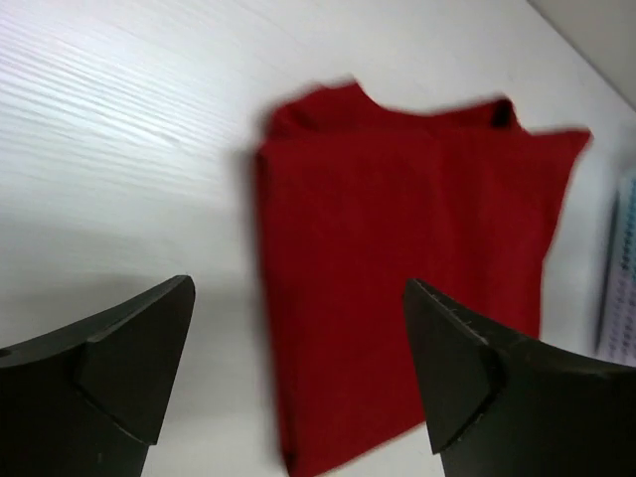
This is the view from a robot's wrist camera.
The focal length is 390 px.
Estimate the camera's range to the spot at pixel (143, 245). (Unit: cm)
18 centimetres
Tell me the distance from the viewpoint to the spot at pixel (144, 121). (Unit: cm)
18 centimetres
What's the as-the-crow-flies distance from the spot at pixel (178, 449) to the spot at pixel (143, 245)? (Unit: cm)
11 centimetres
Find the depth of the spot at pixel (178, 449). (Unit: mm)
208 millimetres
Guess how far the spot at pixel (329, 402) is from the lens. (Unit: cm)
26 centimetres
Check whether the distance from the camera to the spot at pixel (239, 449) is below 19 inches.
yes
